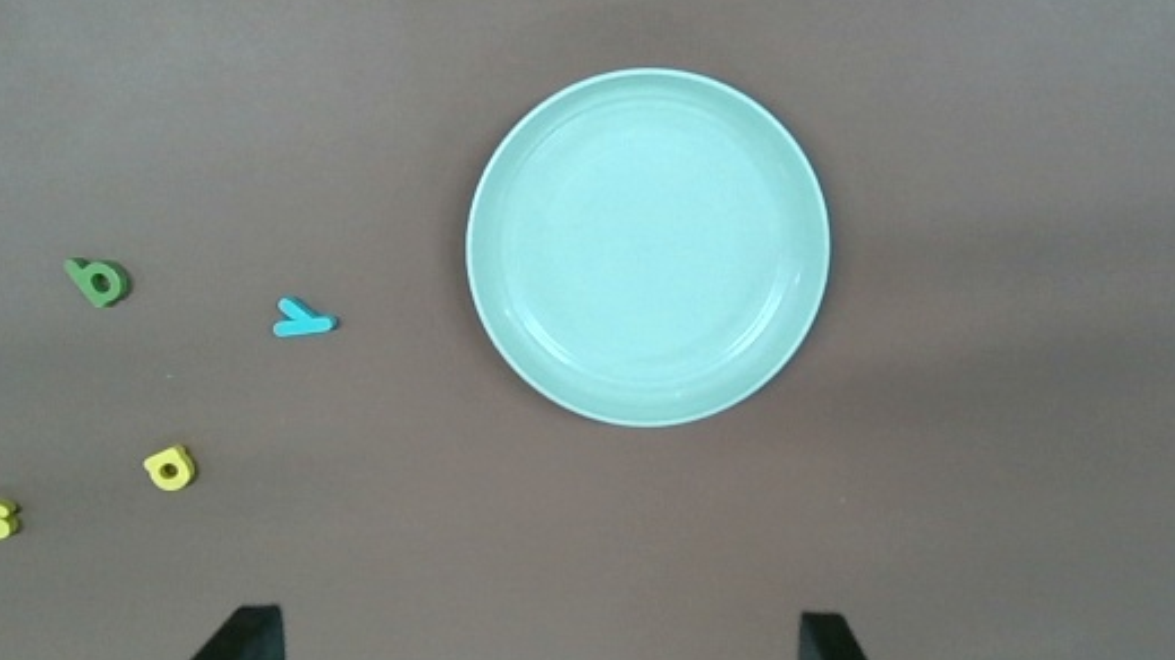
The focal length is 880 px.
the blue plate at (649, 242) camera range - 0.498 metres.
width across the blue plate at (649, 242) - 0.197 metres.
